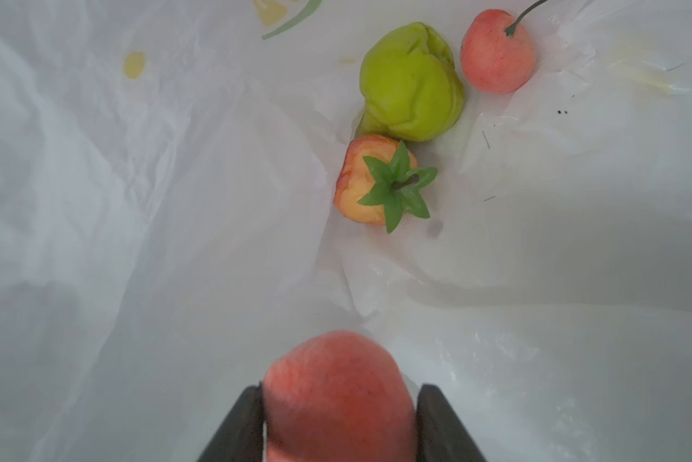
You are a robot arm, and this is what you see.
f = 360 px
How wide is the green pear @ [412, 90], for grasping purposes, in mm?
58
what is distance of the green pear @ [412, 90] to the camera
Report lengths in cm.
20.6
